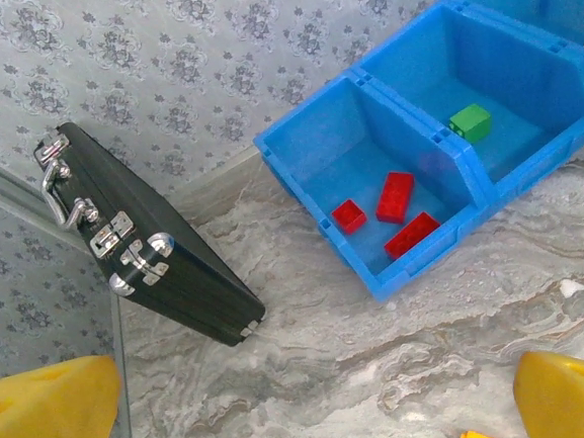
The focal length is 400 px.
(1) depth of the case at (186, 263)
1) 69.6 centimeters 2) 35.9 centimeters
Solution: 2
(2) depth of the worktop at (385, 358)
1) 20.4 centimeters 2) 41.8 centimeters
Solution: 2
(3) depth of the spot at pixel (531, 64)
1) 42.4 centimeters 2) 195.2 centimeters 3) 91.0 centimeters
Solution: 1
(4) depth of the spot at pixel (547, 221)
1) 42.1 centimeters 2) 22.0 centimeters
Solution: 1
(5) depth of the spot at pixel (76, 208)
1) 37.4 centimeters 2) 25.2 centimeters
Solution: 1
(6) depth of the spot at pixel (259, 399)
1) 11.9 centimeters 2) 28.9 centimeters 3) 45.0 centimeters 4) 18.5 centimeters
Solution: 3
